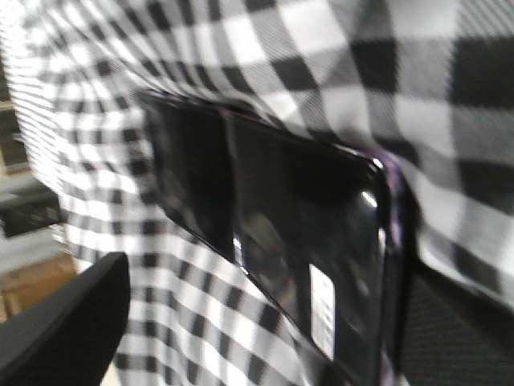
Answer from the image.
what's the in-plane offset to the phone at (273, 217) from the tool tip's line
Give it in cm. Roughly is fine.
1cm to the right and 1cm up.
